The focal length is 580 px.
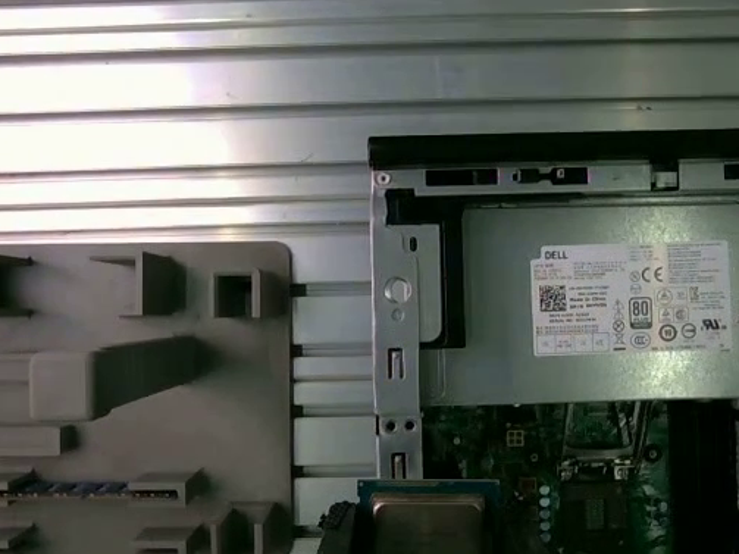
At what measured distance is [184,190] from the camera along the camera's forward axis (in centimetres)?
39.5

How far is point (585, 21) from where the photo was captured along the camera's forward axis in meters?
0.387

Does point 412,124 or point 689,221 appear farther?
point 412,124

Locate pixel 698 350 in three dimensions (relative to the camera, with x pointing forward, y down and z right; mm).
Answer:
(219, 29, 128)

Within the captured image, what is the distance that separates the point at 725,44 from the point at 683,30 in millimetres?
29

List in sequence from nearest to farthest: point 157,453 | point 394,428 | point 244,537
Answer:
point 394,428
point 244,537
point 157,453

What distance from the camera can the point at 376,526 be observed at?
0.149 metres

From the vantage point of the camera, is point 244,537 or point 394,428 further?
point 244,537

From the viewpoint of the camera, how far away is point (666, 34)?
0.383 meters

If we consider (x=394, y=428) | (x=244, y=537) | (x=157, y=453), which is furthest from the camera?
(x=157, y=453)

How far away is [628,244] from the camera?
22.2 centimetres

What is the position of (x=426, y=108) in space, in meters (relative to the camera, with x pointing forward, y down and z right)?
(0.389, -0.112, 0.038)

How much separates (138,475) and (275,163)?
0.732 feet

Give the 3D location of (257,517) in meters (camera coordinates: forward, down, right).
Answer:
(0.353, 0.148, -0.068)

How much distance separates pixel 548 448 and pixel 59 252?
1.119ft

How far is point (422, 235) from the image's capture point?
0.214m

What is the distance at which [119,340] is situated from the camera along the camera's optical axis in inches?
15.13

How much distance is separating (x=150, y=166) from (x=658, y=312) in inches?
12.79

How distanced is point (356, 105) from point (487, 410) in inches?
8.53

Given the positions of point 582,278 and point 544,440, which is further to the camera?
point 544,440

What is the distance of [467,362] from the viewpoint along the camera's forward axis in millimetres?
223

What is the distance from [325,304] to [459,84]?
17.1cm

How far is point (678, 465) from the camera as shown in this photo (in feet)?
1.150
